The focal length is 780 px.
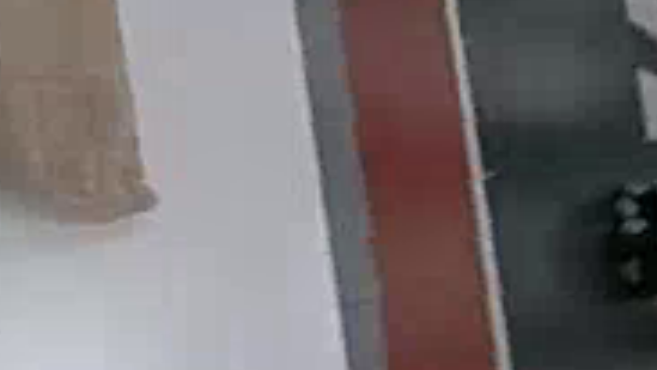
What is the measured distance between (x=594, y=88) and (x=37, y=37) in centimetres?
491.3

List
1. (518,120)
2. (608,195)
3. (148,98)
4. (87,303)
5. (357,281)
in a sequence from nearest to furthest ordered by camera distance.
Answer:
(87,303) < (148,98) < (357,281) < (518,120) < (608,195)

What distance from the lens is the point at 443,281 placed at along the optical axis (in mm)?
2660

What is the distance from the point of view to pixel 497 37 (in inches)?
138.79

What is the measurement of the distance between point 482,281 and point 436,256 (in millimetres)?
391

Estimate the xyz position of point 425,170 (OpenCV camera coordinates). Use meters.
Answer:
(0.318, -0.051, 2.668)

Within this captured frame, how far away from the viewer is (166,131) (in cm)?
41.4

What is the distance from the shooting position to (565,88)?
14.206ft

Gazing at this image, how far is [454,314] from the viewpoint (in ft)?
8.85

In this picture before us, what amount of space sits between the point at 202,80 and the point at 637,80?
20.338 feet

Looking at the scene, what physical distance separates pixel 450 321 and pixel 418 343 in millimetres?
264

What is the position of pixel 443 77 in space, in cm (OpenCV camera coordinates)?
(41.4, -39.9, 290.2)

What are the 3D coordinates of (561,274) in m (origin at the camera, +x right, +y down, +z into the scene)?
(1.081, 0.416, 3.792)

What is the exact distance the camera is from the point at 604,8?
5.53 meters

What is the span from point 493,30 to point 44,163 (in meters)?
3.32

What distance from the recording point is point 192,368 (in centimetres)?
40.8

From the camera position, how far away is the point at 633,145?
558.6 centimetres

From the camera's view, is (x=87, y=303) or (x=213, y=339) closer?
(x=87, y=303)

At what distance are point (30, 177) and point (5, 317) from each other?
6.2cm

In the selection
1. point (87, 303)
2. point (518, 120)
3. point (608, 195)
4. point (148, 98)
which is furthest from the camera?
point (608, 195)

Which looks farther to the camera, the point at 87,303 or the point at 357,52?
the point at 357,52

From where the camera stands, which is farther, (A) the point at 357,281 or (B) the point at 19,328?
(A) the point at 357,281

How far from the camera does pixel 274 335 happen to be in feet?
1.55
